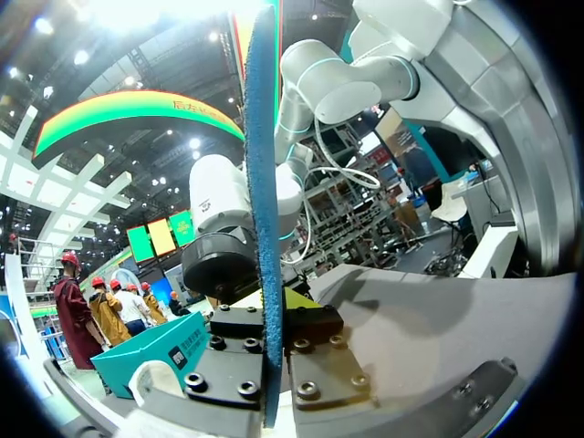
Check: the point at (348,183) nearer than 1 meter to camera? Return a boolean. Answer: False
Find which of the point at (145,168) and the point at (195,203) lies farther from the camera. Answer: The point at (145,168)
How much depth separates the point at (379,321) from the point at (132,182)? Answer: Around 4.59 meters
